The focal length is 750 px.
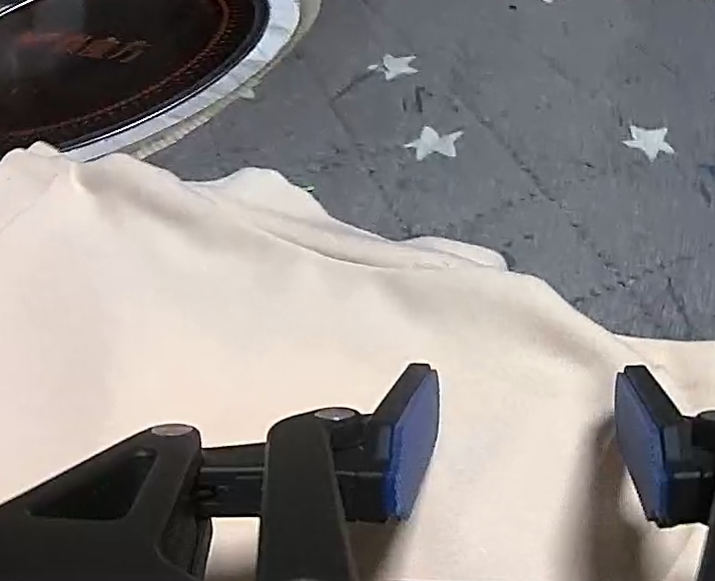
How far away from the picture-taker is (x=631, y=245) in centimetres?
23.8

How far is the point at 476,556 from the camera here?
0.478ft

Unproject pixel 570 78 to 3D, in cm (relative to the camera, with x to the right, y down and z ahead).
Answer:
(9.5, -9.6, 31.9)

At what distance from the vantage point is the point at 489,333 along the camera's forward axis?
191 millimetres

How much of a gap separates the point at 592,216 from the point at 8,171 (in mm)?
219

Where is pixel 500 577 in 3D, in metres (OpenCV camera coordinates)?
(0.026, 0.059, 0.142)

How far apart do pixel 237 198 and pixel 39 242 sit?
0.071 metres

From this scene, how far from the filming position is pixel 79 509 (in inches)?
3.08

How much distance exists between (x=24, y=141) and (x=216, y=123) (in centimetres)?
10.4

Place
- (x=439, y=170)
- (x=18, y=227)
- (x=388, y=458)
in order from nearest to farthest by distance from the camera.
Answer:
(x=388, y=458) < (x=18, y=227) < (x=439, y=170)

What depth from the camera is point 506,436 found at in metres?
0.164

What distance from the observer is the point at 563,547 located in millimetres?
145

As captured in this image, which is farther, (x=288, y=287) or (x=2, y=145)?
(x=2, y=145)

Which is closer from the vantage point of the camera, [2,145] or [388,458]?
[388,458]

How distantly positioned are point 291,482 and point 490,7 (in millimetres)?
354

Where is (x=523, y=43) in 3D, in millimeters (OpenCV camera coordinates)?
(80, -122, 348)

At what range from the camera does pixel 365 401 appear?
0.175 meters

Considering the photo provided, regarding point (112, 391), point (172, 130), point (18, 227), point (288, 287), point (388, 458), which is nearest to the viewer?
point (388, 458)

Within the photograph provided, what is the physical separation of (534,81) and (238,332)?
0.191 meters

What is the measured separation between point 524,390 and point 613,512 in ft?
0.129

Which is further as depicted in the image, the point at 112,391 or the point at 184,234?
the point at 184,234

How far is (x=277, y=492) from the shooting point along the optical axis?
0.079 m

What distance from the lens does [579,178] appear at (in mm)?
268
